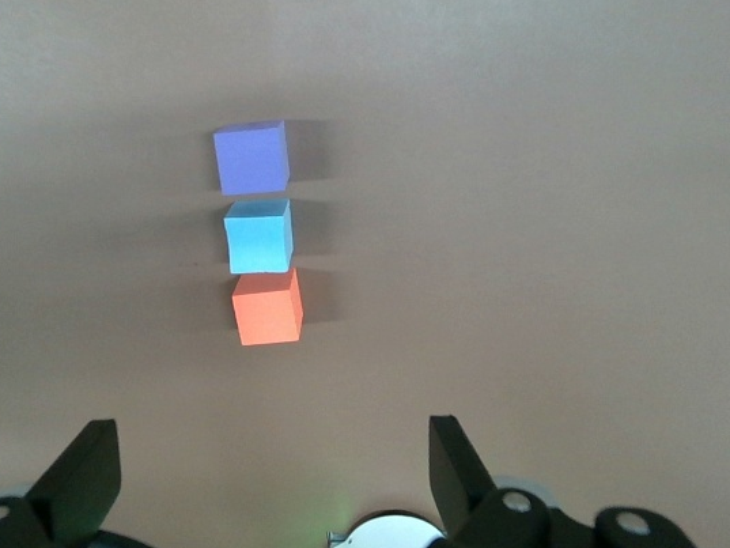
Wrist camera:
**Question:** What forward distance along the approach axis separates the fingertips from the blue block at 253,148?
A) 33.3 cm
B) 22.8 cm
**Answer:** A

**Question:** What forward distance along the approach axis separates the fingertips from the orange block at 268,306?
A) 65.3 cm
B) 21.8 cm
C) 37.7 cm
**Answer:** C

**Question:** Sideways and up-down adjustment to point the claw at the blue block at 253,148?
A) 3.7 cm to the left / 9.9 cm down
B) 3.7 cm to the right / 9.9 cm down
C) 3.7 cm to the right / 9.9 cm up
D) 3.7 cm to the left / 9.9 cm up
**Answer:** D

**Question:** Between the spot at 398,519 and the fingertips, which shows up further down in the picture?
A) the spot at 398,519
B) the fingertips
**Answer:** A

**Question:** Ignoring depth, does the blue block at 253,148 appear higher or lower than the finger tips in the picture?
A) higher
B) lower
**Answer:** A

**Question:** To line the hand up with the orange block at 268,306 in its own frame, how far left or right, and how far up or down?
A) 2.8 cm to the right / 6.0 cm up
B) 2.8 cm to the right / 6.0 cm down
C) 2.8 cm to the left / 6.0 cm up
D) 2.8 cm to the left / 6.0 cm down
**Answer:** D

